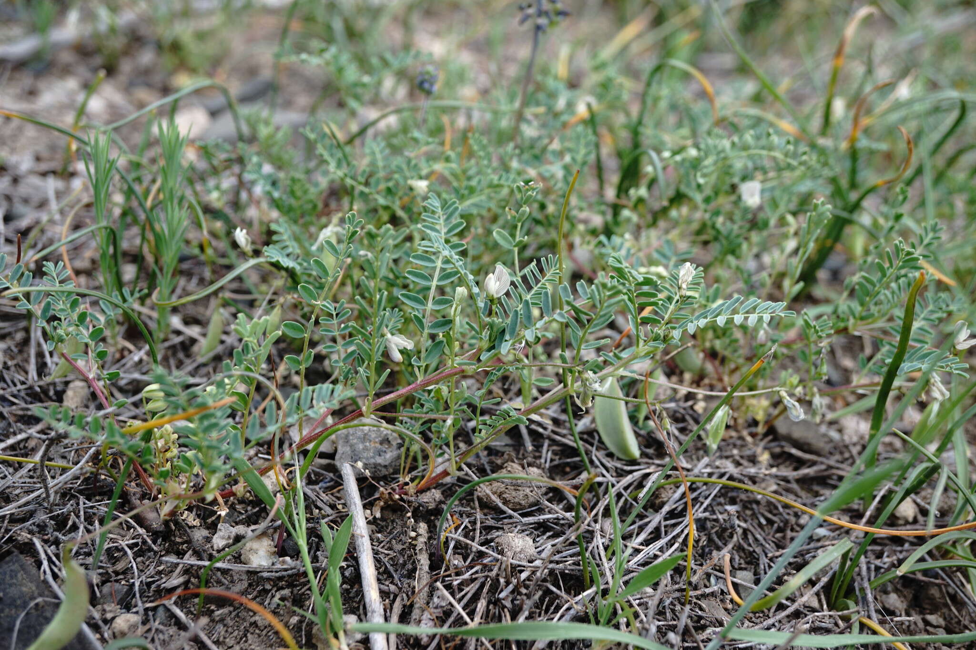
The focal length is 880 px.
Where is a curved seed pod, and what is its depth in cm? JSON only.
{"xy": [615, 423], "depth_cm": 28.5}
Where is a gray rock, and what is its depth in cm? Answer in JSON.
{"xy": [513, 489], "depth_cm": 27.6}
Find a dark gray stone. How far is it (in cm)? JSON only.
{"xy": [806, 436], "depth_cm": 31.2}
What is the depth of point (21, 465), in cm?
26.2
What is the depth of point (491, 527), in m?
0.269
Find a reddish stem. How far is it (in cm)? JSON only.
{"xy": [360, 413], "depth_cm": 25.0}
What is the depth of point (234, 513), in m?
0.261
